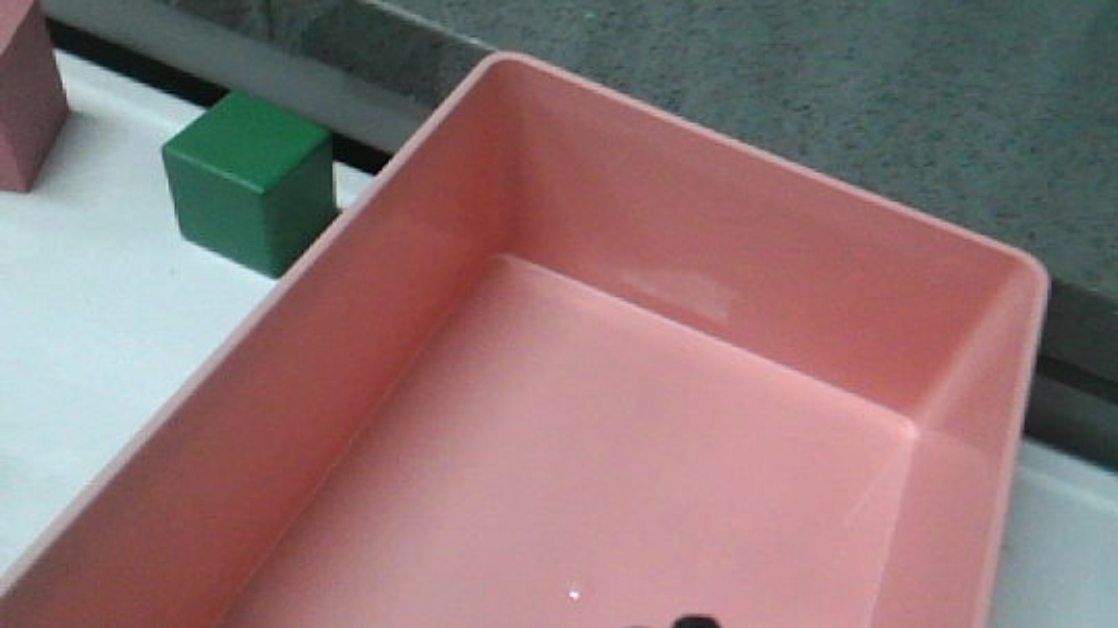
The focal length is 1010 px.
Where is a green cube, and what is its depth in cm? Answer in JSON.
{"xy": [246, 165], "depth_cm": 41.4}
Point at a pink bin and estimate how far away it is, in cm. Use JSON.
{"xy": [611, 369], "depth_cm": 44.7}
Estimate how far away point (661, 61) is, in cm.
43.9
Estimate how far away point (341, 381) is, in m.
0.370
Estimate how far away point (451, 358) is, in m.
0.434
